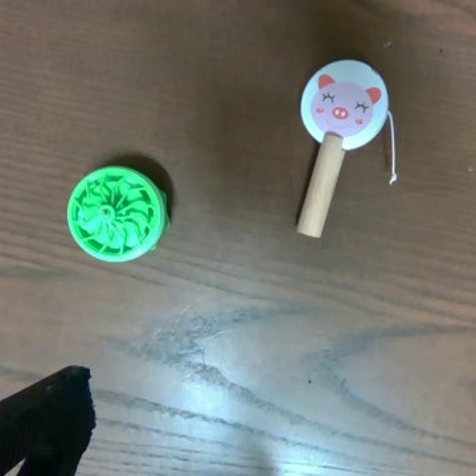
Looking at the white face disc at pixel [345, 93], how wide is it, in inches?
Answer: My estimate is 1.9 in.
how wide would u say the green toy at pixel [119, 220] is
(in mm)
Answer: About 53 mm.
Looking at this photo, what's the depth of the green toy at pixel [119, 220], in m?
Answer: 0.230 m or so.
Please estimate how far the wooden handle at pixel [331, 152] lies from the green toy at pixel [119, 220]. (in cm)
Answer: Straight line: 12.1 cm.
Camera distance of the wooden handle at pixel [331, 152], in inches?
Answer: Depth: 9.5 in.
